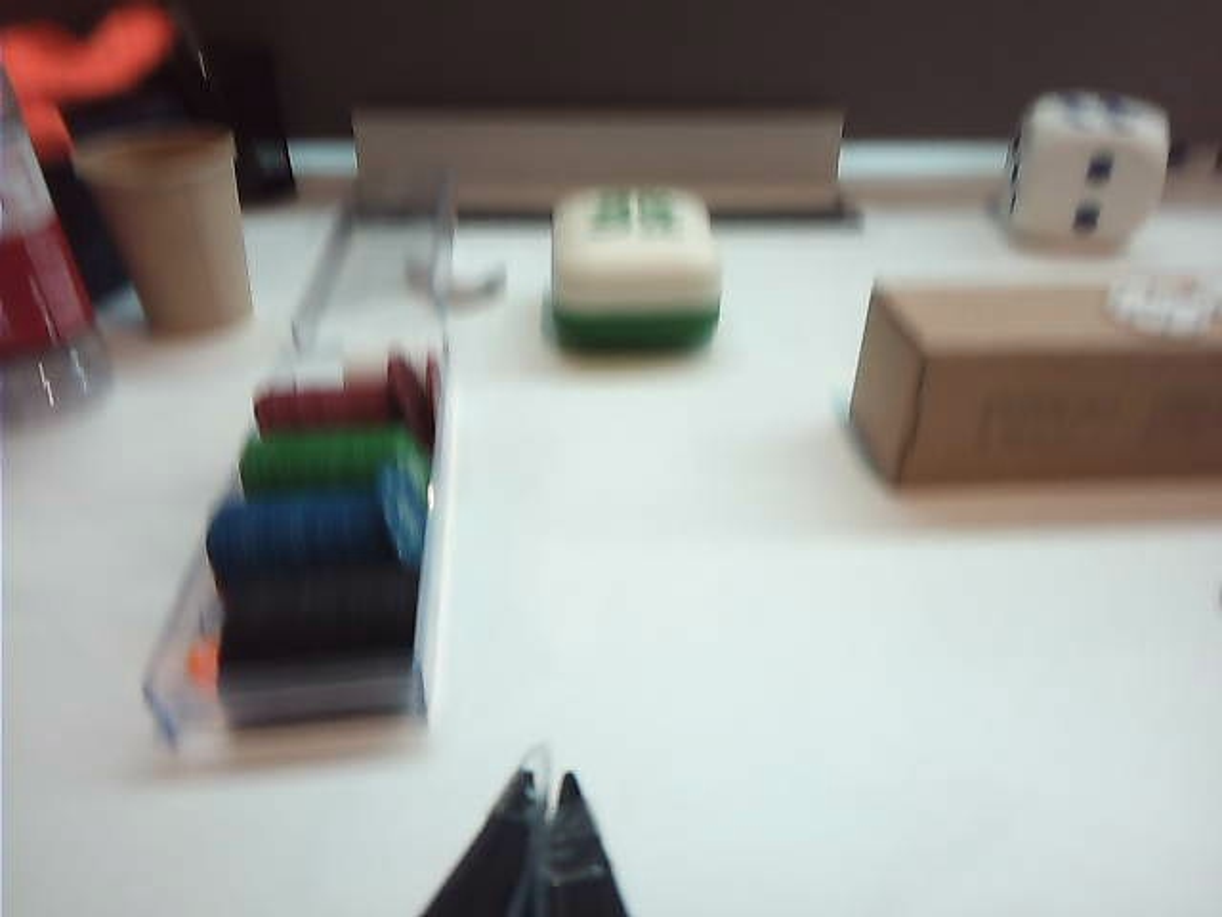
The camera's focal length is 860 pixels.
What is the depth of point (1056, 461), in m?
0.347
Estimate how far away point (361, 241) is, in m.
0.567
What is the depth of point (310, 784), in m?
0.240
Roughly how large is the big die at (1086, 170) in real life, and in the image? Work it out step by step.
Physical size ≈ 10.2 cm
Endpoints: (1079, 238), (1094, 94)
Apparent size = √((1094 − 1079)² + (238 − 94)²) = 145 px
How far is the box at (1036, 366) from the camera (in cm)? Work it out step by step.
Physical size ≈ 7.8 cm
Endpoints: (1036, 287), (1036, 478)
Apparent size = 478 − 287 = 191 px
Distance = focal length × physical size ÷ apparent size = 860 × 7.8 ÷ 191 = 35.1 cm
